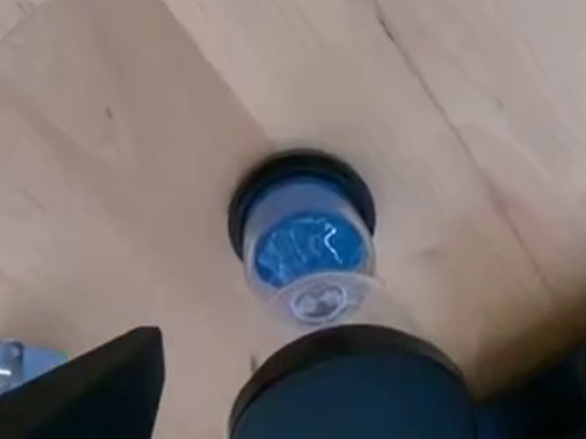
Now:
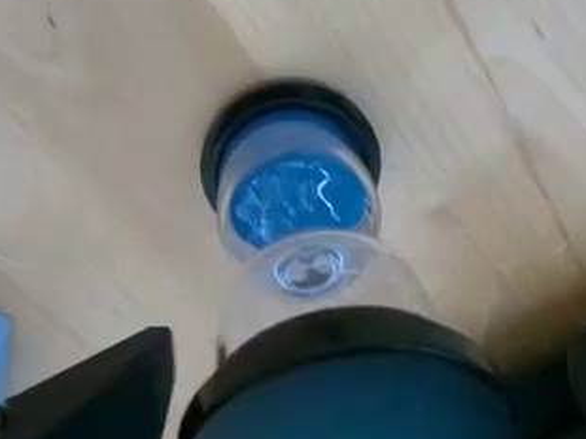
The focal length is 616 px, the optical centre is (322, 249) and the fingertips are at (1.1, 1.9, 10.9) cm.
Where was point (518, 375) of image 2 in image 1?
[503, 395]
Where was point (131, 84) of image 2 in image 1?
[170, 159]
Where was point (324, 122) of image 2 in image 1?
[327, 184]
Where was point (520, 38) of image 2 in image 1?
[485, 110]
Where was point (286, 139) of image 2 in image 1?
[297, 199]
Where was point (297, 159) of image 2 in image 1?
[307, 216]
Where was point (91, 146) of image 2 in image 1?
[138, 210]
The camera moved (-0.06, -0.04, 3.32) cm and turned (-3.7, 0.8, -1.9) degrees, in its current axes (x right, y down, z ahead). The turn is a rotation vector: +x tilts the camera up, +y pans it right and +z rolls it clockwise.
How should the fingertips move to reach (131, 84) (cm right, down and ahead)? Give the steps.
Match in image 1: (170, 159)
Lens distortion: small
Corrected for the turn = (170, 159) rotated by (3.7, -0.8, 1.9) degrees = (163, 112)
Parallax in x = 163 - 131 = 32 px
Pixels from centre = 163 - 322 = -159 px
Depth = (focal length * move right - pixels from centre * move ahead) / parallax = (616 * (-0.06) - (-159) * 3.32) / 32 = (-36.96 - (-527.88)) / 32 = 490.92 / 32 = 15.3 cm
Right of the camera = (x - centre x) * depth / focal length = (131 - 322) * 15.3 / 616 = -4.7 cm
Down from the camera = (y - centre y) * depth / focal length = (84 - 249) * 15.3 / 616 = -4.1 cm
From the fingertips = (right, down, depth) - fingertips = (-4.7, -4.1, 15.3) - (1.1, 1.9, 10.9) = (-5.8, -6.0, 4.4) cm
Between the fingers? no
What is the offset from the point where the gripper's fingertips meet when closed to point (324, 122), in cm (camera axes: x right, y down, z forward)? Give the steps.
Match in image 1: (327, 184)
Lens distortion: small
Corrected for the turn = (327, 184) rotated by (3.7, -0.8, 1.9) degrees = (321, 144)
Parallax in y = 144 - 122 = 22 px
Pixels from centre = 144 - 249 = -105 px
Depth = (focal length * move down - pixels from centre * move ahead) / parallax = (616 * (-0.04) - (-105) * 3.32) / 22 = (-24.64 - (-348.6)) / 22 = 323.96 / 22 = 14.7 cm
Right of the camera = (x - centre x) * depth / focal length = (324 - 322) * 14.7 / 616 = 0.0 cm
Down from the camera = (y - centre y) * depth / focal length = (122 - 249) * 14.7 / 616 = -3.0 cm
From the fingertips = (right, down, depth) - fingertips = (0.0, -3.0, 14.7) - (1.1, 1.9, 10.9) = (-1.1, -4.9, 3.8) cm
Between the fingers? no
